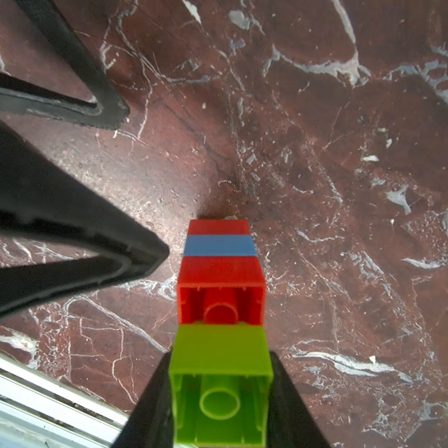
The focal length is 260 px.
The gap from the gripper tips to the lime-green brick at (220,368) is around 0.019 m.
